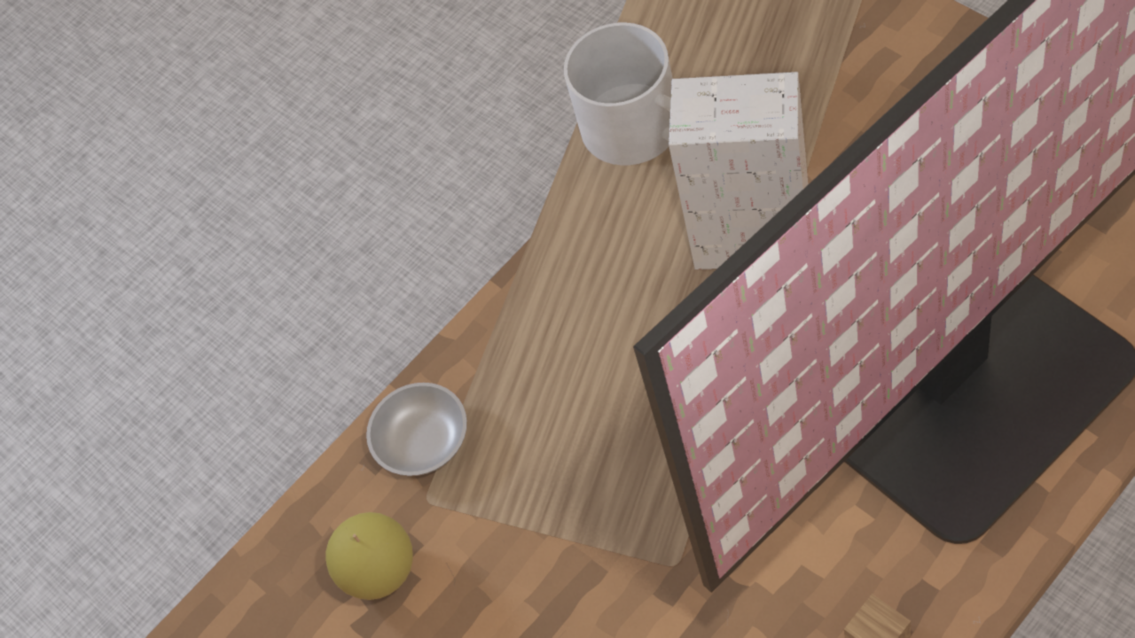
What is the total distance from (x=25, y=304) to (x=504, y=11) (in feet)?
2.59

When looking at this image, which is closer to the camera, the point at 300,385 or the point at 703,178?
the point at 703,178

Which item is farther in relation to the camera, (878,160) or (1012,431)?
(1012,431)

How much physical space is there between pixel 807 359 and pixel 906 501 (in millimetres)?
288

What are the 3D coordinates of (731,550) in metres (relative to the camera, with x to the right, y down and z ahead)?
(0.109, 0.155, 1.088)

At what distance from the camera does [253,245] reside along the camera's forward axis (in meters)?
2.23

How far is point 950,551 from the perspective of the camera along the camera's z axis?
3.957ft

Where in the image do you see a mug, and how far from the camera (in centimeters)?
(619, 78), 146.4 centimeters

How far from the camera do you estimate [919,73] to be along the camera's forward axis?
56.16 inches

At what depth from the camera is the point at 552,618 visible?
1.24 metres

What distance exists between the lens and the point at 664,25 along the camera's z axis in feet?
4.93

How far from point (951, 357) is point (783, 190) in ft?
0.59

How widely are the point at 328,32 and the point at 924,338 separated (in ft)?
4.89

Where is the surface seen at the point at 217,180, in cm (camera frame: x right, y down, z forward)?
(-49.3, -19.6, 229.7)

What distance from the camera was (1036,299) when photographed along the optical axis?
128.6 centimetres

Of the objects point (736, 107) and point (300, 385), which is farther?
point (300, 385)

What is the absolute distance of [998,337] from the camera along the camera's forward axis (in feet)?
4.18

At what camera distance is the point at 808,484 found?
3.664 ft

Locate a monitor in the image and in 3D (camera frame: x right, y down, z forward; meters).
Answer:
(911, 299), at (0.221, -0.012, 1.044)
